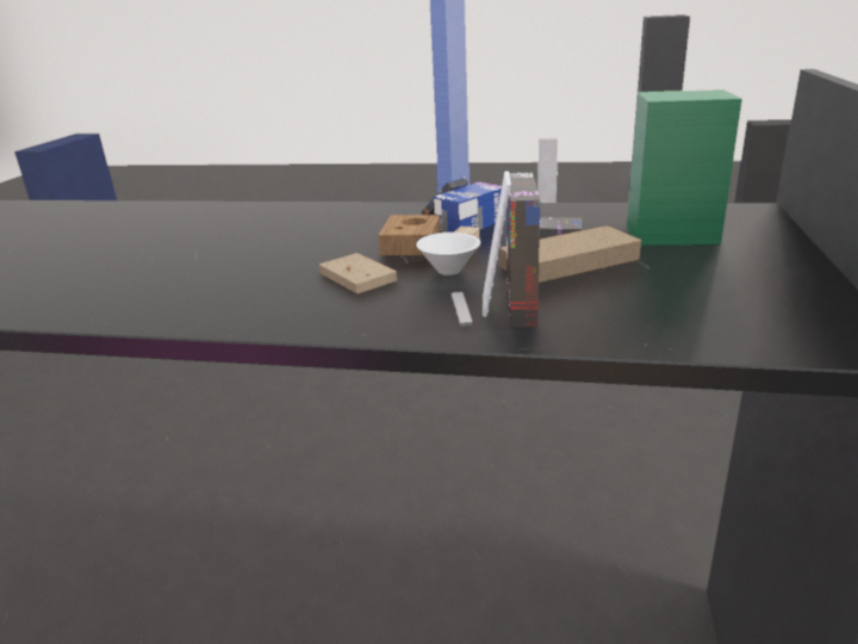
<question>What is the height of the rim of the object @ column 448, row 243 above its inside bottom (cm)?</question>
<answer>3.8 centimetres</answer>
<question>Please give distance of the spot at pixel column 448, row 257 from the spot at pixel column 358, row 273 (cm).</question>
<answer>12.4 centimetres</answer>
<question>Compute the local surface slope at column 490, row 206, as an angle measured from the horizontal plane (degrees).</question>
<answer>90°</answer>
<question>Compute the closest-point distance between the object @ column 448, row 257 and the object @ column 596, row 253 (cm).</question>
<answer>3.1 centimetres</answer>
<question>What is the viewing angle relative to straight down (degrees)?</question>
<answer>64°</answer>
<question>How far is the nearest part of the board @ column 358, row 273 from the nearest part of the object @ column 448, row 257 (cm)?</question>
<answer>4.3 centimetres</answer>
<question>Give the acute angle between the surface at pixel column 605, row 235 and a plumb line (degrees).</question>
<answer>90°</answer>
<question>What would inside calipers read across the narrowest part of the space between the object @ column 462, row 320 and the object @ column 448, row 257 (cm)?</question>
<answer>5.7 centimetres</answer>
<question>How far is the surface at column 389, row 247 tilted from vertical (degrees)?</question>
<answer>0°</answer>
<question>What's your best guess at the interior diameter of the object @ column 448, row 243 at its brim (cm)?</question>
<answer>7.7 centimetres</answer>
